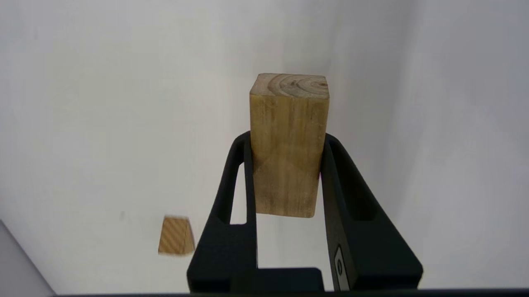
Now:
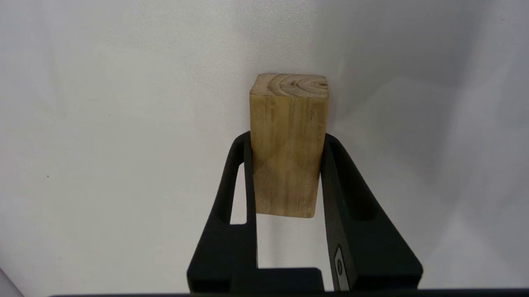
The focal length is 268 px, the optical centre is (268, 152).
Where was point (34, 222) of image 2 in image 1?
[22, 102]
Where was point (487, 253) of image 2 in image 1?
[494, 54]
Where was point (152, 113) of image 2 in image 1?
out of view
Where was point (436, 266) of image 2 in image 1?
[447, 81]
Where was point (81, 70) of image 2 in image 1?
out of view
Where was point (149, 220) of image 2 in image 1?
[156, 73]
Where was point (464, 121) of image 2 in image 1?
out of view
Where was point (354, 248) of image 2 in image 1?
on the gripper
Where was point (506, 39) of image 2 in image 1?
out of view
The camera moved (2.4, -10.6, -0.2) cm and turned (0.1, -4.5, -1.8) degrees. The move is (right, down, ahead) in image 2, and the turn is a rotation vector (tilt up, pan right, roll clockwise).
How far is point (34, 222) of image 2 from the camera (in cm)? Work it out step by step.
In image 1: (22, 102)
Lens distortion: small
Without the rotation = (22, 102) rotated by (-0.1, 4.5, 1.8) degrees = (60, 99)
Disparity in y = 99 - 222 = -123 px
Pixels from centre = 99 - 152 = -53 px
Depth = (focal length · move down - pixels from centre · move ahead) / disparity = (268 · (-10.6) - (-53) · (-0.2)) / (-123) = (-2840.8 - 10.6) / (-123) = -2851.4 / (-123) = 23.2 cm
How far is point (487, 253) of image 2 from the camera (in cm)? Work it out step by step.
In image 1: (494, 54)
Lens distortion: small
Without the rotation = (494, 54) rotated by (-0.1, 4.5, 1.8) degrees = (536, 55)
Disparity in y = 55 - 253 = -198 px
Pixels from centre = 55 - 152 = -97 px
Depth = (focal length · move down - pixels from centre · move ahead) / disparity = (268 · (-10.6) - (-97) · (-0.2)) / (-198) = (-2840.8 - 19.4) / (-198) = -2860.2 / (-198) = 14.4 cm
